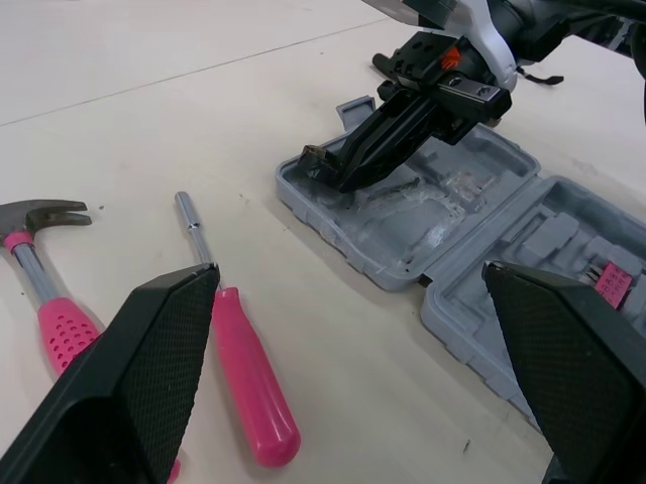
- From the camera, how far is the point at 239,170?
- 30 cm
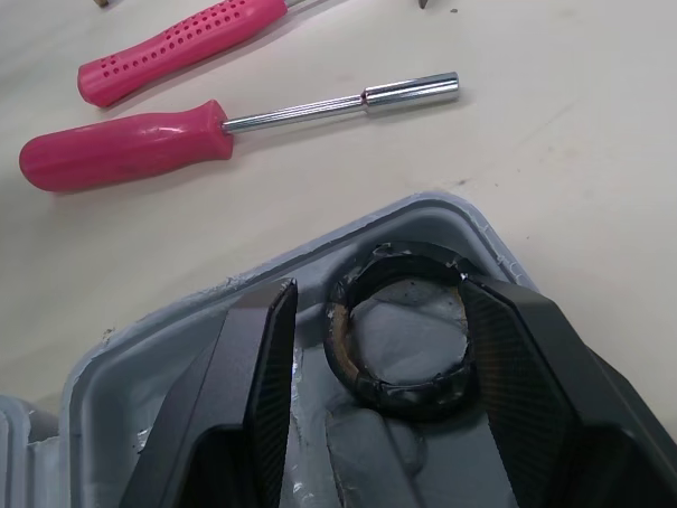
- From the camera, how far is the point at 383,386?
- 10 cm
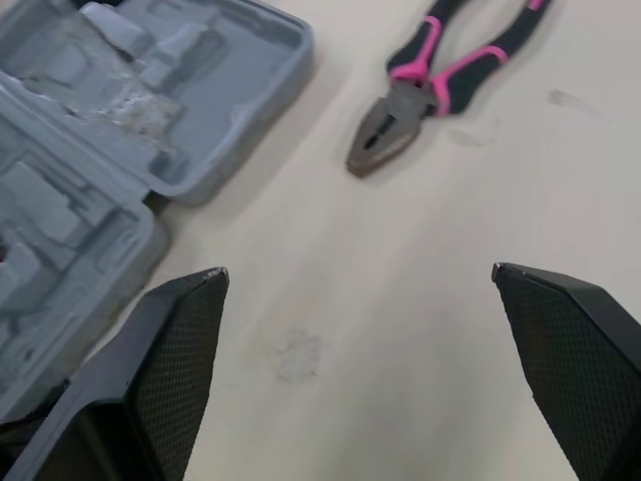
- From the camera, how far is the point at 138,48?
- 24 cm
